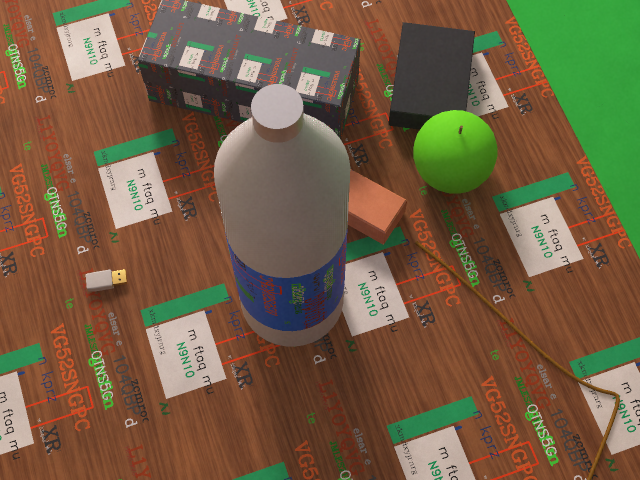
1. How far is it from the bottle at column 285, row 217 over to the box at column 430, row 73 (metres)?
0.348 m
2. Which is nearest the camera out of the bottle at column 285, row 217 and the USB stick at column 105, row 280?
the bottle
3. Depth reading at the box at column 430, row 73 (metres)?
0.930 m
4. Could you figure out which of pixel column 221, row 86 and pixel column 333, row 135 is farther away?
pixel column 221, row 86
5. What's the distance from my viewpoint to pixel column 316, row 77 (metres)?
0.880 m
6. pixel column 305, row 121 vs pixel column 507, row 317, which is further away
pixel column 507, row 317
